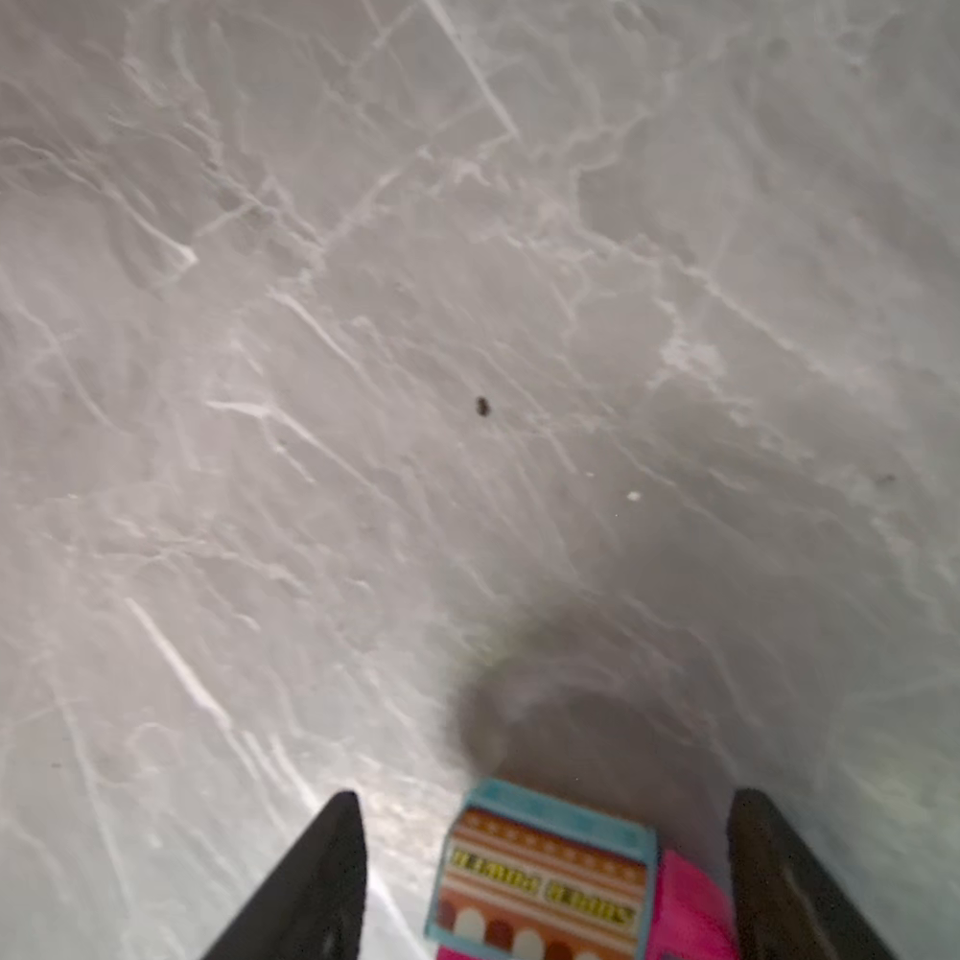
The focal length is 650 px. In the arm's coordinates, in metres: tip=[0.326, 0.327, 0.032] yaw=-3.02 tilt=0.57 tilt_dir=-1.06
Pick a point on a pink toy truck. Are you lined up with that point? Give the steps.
Pink toy truck: at (565, 903)
Where the gripper would land: (539, 820)
Offset right in the image ≈ 0.004 m
Offset up in the image ≈ -0.008 m
Image right, in the arm's axes = (cos(yaw), sin(yaw)) = (cos(-3.02), sin(-3.02)) = (-0.993, -0.121)
Image up, in the arm's axes = (-sin(yaw), cos(yaw)) = (0.121, -0.993)
Move = offset right × image right + offset up × image up = 0.004 × (-0.993, -0.121) + (-0.008) × (0.121, -0.993) = (-0.005, 0.007) m
New position = tip + move = (0.326, 0.327) + (-0.005, 0.007) = (0.321, 0.334) m
Distance to move = √((-0.005)² + 0.007²) = 0.009 m
Lined up (within 0.02 m)? 0.009 < 0.02, so yes
